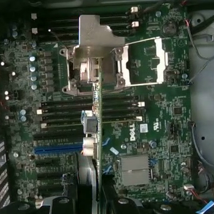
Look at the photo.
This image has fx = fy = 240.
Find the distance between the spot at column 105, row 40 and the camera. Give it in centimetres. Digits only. 12.5
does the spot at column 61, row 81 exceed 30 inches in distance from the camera no
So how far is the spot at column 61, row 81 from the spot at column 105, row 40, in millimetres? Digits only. 242
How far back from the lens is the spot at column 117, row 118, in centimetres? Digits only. 36.7
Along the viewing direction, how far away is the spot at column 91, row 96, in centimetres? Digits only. 36.4
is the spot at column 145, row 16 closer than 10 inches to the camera no
